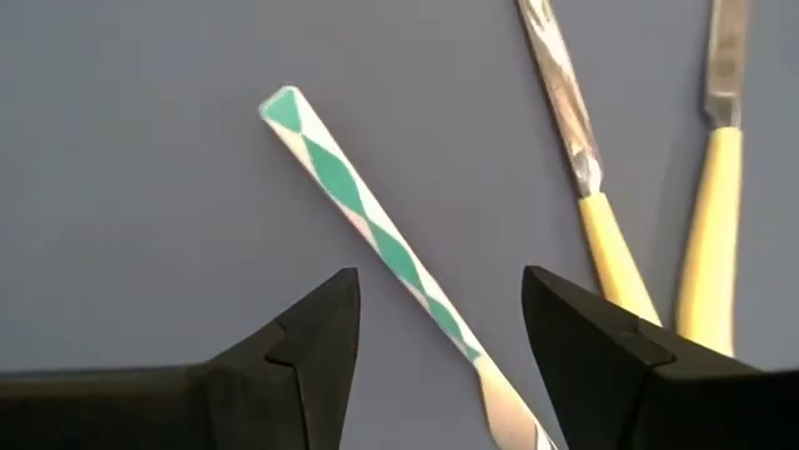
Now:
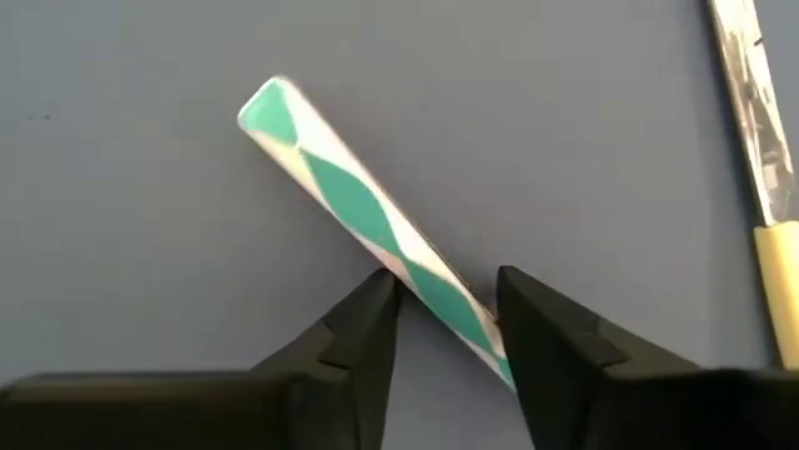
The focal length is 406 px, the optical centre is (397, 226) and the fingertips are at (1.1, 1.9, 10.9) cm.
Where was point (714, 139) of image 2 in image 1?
[544, 133]
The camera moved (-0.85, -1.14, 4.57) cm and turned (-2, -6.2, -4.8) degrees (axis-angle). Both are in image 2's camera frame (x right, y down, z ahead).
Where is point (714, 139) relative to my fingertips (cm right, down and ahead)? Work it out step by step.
Match in image 1: (544, 133)
Lens distortion: small
Corrected for the turn = (544, 133) rotated by (2, 6.2, 4.8) degrees = (606, 128)
Parallax in x = 606 - 714 = -108 px
Pixels from centre = 606 - 397 = 209 px
Depth = (focal length × move right - pixels from centre × move ahead) / parallax = (406 × (-0.85) - 209 × 4.57) / (-108) = (-345.1 - 955.13) / (-108) = -1300.23 / (-108) = 12.0 cm
Right of the camera = (x - centre x) × depth / focal length = (714 - 397) × 12.0 / 406 = 9.4 cm
Down from the camera = (y - centre y) × depth / focal length = (139 - 226) × 12.0 / 406 = -2.6 cm
From the fingertips = (right, down, depth) - fingertips = (9.4, -2.6, 12.0) - (1.1, 1.9, 10.9) = (8.3, -4.5, 1.1) cm
Between the fingers? no
